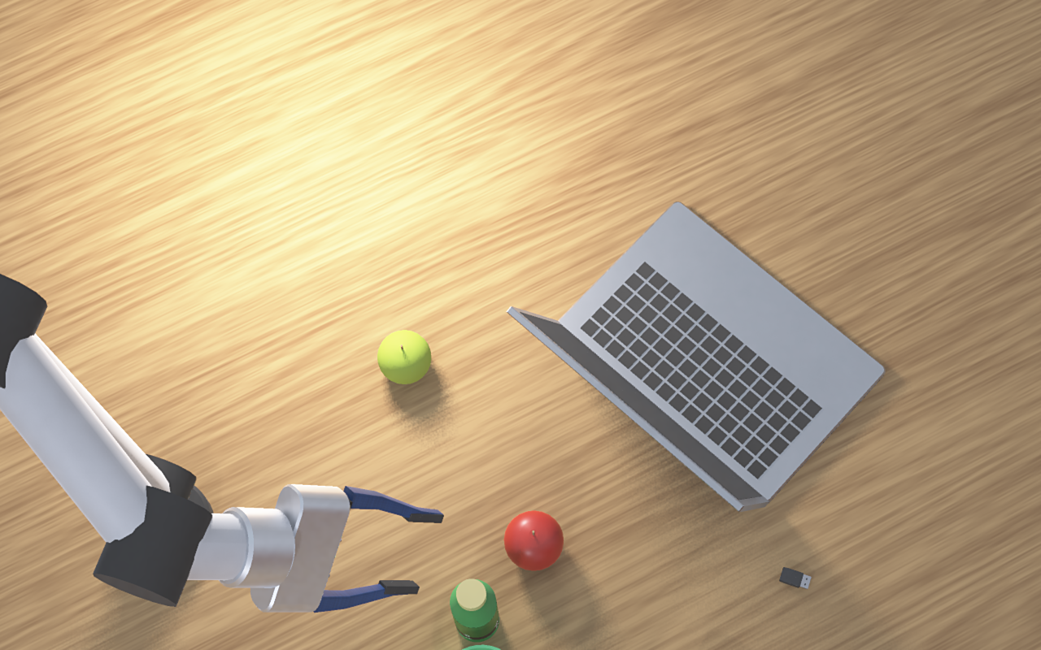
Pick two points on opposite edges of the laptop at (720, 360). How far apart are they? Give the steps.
Actual size ≈ 31.4 cm
Opposite edges: (610, 266), (820, 446)
Apparent size = √((820 − 610)² + (446 − 266)²) = 277 px
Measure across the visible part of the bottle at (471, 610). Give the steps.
Actual size ≈ 4.6 cm
Opposite edges: (452, 614), (497, 605)
Apparent size = √((497 − 452)² + (614 − 605)²) = 46 px
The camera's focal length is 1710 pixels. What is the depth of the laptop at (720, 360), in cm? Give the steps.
Distance from the camera = focal length × actual size ÷ apparent size = 1710 × 31.4 ÷ 277 = 193.8 cm
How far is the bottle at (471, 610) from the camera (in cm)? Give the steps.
Distance from the camera = focal length × actual size ÷ apparent size = 1710 × 4.6 ÷ 46 = 171.0 cm
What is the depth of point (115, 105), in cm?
207.0
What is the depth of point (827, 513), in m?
1.871
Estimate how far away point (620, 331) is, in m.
1.939
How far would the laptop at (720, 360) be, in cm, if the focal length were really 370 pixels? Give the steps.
Distance from the camera = focal length × actual size ÷ apparent size = 370 × 31.4 ÷ 277 = 41.9 cm
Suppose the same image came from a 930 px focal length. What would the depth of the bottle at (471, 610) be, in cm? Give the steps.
Distance from the camera = focal length × actual size ÷ apparent size = 930 × 4.6 ÷ 46 = 93.0 cm
